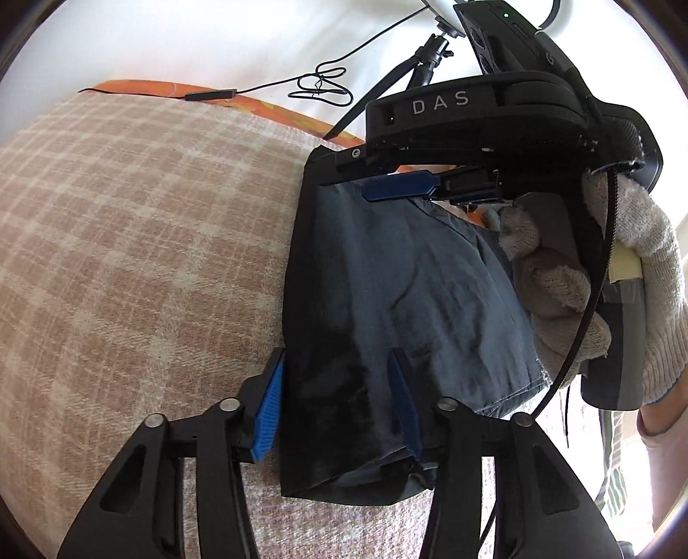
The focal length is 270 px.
Measured from the camera, the point at (220,374) is 4.2 inches away.
Measured from the camera, the point at (306,369) is 4.9 inches away.
Measured from the camera, the point at (490,144) is 2.8 inches away.
Measured from the camera, the point at (241,355) is 4.6 inches away.
Measured from the camera, the point at (413,79) is 9.1 inches away.
Measured from the camera, the point at (542,292) is 3.3 inches away.
The distance between the lens and the point at (410,280) is 7.5 inches.
